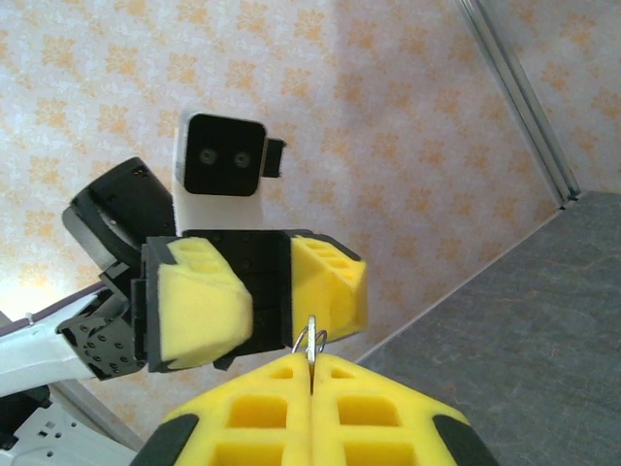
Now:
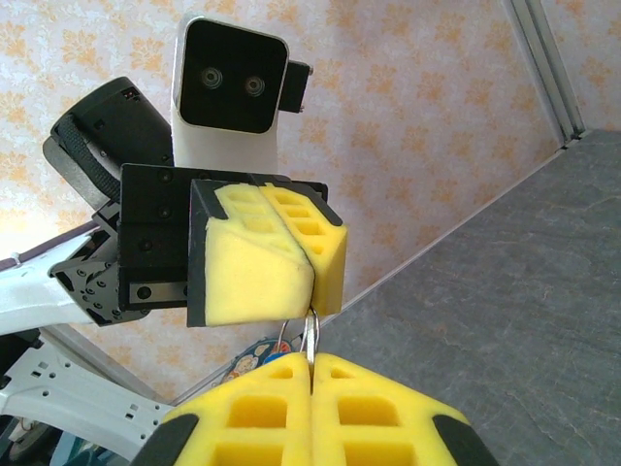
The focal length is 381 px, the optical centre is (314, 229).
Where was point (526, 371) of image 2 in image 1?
[538, 432]
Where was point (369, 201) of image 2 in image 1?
[375, 258]
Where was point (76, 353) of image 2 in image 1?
[82, 412]
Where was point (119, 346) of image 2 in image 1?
[125, 403]
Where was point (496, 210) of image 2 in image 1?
[500, 267]
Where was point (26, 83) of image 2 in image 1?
[63, 150]
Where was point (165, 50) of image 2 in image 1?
hidden
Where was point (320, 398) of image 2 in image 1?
on the gripper
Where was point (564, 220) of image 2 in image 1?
[566, 278]
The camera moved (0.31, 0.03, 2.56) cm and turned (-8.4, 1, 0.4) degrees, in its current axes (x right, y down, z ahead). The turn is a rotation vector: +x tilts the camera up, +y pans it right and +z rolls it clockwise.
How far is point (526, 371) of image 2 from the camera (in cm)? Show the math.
In image 1: (538, 432)
Lens distortion: small
Corrected for the turn = (538, 432) rotated by (8.4, -1, -0.4) degrees = (517, 362)
Disparity in x = 517 - 526 = -9 px, too small to triangulate
Depth by eye ≈ 41.4 cm
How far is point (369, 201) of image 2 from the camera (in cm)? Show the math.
In image 1: (375, 258)
Lens distortion: small
Corrected for the turn = (375, 258) rotated by (8.4, -1, -0.4) degrees = (368, 202)
Disparity in x = 368 - 369 = -1 px, too small to triangulate
Depth by eye ≈ 72.3 cm
